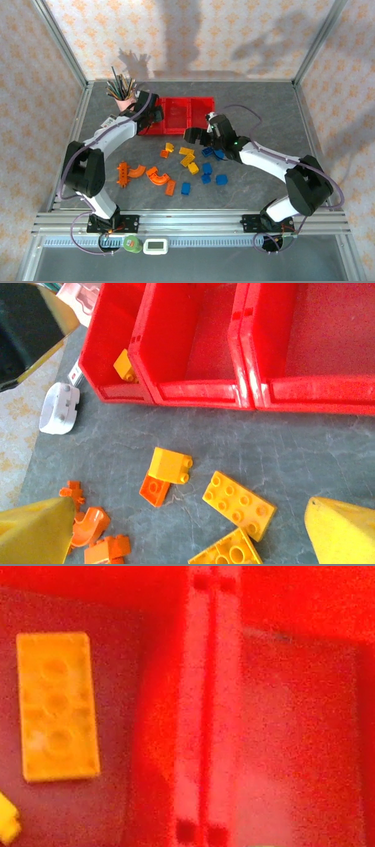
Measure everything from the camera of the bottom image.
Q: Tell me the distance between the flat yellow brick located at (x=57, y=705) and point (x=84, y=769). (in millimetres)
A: 30mm
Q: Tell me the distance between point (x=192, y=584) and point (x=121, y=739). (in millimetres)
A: 86mm
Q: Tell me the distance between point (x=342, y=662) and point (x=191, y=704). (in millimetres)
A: 144mm
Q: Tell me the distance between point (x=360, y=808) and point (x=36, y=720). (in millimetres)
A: 168mm
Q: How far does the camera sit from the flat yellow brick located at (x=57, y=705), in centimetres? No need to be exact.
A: That's 20cm.
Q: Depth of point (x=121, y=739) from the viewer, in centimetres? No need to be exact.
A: Around 23cm.
